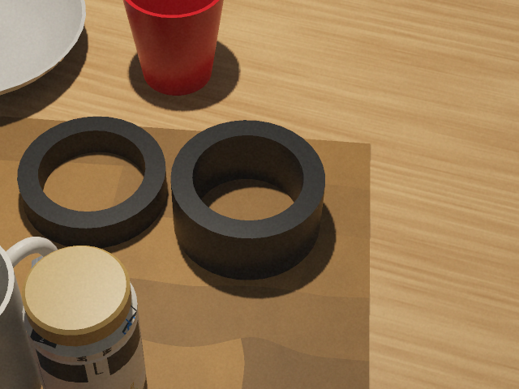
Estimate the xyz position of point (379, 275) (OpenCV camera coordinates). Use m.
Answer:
(0.083, 0.056, 0.681)

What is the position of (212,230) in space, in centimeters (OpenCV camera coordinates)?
(-3.0, 2.3, 64.1)

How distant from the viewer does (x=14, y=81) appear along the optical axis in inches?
30.76

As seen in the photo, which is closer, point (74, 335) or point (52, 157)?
point (74, 335)

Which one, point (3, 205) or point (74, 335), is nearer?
point (74, 335)

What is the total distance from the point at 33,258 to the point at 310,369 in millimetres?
207

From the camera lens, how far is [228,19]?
0.84 meters

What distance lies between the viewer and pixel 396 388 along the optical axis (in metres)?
0.63

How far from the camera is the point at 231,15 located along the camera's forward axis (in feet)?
2.78

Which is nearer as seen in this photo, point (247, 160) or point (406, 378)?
point (406, 378)

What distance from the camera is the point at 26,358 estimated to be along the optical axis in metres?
0.58

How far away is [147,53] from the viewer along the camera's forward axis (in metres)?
0.75

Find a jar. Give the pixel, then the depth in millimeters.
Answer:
[83, 321], 506 millimeters

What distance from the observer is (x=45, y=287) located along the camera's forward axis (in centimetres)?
51.9

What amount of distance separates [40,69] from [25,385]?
0.29 m

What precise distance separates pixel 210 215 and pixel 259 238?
0.04 meters

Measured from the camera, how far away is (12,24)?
2.714 ft

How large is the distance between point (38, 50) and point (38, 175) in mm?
152
